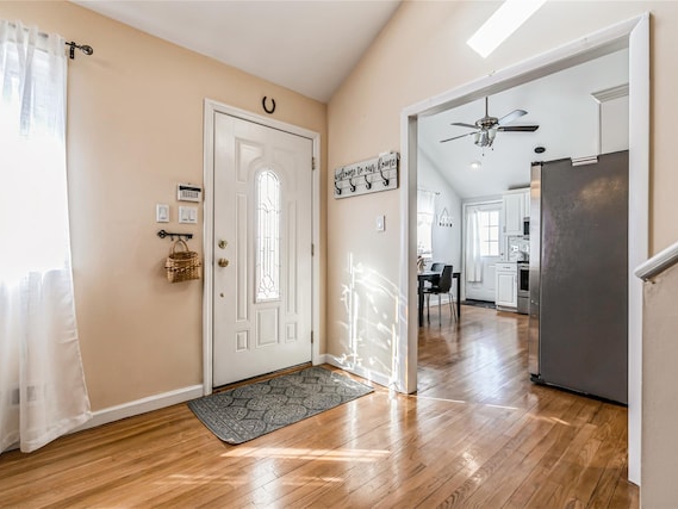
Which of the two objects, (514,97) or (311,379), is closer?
(311,379)

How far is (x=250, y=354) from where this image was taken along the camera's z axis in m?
2.84

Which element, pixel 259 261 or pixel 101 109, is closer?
pixel 101 109

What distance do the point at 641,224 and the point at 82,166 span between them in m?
3.04

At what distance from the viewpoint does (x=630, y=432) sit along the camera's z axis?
1.64 meters

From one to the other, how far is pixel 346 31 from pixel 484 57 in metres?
1.17

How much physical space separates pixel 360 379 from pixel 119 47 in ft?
9.94

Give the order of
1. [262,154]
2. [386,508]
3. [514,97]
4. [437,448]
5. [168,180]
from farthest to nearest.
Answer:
[514,97] > [262,154] > [168,180] > [437,448] > [386,508]

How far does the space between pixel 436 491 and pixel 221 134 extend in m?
2.68

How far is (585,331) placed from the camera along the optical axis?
2.63 metres

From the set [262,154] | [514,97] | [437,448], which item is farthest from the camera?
[514,97]

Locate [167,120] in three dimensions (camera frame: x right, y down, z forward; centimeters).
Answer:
(-122, -95, 236)

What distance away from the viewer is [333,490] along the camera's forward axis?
156 centimetres

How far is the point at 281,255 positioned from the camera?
3037 millimetres

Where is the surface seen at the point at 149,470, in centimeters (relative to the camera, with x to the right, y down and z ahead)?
(-97, 110, 169)

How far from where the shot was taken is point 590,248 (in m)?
2.58

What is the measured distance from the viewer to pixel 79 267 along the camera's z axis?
79.7 inches

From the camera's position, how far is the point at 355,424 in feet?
7.10

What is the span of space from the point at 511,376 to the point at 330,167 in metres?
2.54

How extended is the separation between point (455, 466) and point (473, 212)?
21.5ft

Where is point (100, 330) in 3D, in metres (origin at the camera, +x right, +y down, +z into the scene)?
(-1.51, 0.48, 2.10)

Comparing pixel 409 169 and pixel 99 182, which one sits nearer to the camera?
pixel 99 182

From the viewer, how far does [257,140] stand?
9.33 ft
